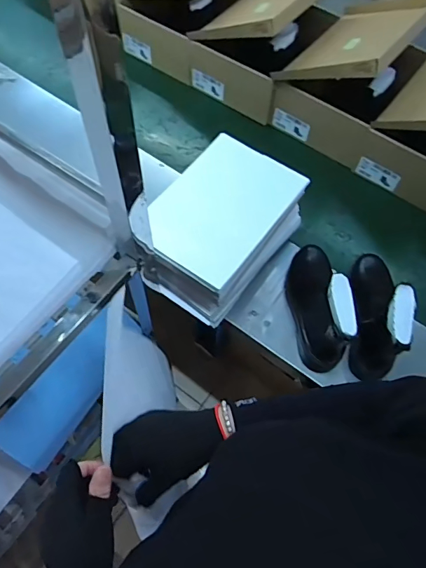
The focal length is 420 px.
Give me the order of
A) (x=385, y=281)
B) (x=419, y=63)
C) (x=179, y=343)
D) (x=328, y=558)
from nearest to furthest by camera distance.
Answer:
1. (x=328, y=558)
2. (x=385, y=281)
3. (x=419, y=63)
4. (x=179, y=343)

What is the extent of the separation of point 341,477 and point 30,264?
48.9 cm

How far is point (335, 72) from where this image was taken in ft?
3.10

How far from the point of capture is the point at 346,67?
36.06 inches

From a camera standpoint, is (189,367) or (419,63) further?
(189,367)

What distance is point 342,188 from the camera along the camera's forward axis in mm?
1080

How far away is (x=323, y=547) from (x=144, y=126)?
0.98 m

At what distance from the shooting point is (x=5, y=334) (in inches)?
21.89

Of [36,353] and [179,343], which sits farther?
[179,343]

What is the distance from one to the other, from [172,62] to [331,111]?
1.536 ft

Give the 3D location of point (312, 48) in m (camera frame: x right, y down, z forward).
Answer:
(0.253, -0.602, 1.106)

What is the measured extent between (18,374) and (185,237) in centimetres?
44.9

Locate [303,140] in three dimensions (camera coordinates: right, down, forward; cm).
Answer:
(22.8, -36.4, 109.2)

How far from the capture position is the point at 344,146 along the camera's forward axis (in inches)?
40.64

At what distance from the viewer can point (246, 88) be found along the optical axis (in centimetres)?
108.1

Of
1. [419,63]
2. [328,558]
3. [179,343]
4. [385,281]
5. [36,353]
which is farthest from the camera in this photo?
[179,343]

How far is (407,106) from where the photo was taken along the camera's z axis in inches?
43.34

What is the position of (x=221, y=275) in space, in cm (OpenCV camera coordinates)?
(1.7, -1.7, 90.2)

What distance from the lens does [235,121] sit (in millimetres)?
1153

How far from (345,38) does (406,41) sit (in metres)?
0.18

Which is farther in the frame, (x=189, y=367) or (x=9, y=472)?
(x=189, y=367)

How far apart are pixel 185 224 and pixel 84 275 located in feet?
1.07

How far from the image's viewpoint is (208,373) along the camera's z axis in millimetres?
1557
